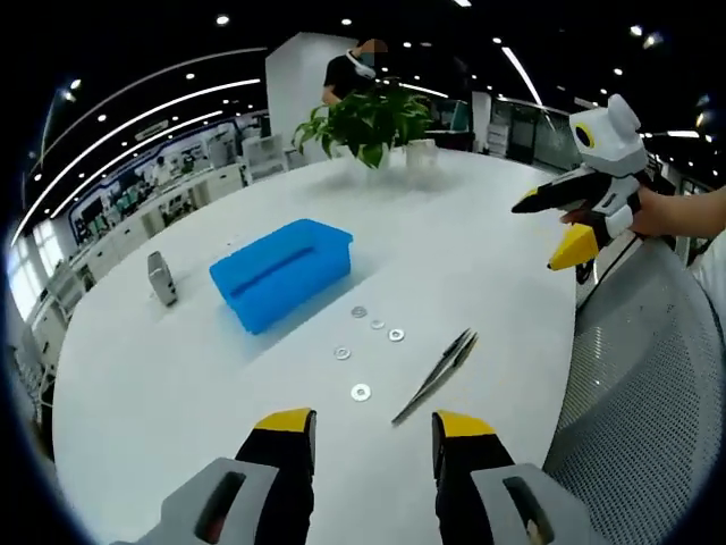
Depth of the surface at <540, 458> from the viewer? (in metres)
0.125 m
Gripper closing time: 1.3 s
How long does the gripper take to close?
The gripper takes 1.3 s to close.
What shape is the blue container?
It is a rectangular, open-topped box.
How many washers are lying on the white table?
Five
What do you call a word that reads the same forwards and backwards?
A palindrome
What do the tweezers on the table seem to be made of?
Metal
